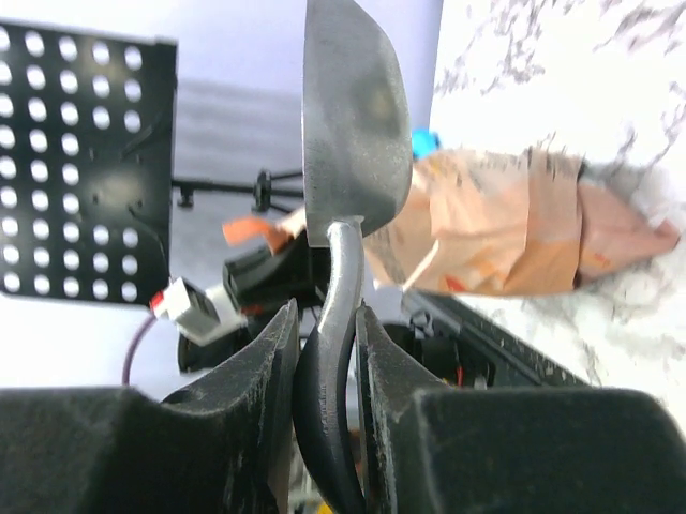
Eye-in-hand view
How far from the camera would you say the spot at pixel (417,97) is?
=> The camera is 82.3 centimetres from the spot at pixel (417,97).
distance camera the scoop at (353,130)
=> Its depth is about 14.9 centimetres.
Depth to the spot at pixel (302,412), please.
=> Somewhere near 11.9 centimetres.
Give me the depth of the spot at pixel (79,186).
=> It's about 61.3 centimetres away.
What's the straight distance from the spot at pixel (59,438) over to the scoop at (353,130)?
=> ~13.4 centimetres
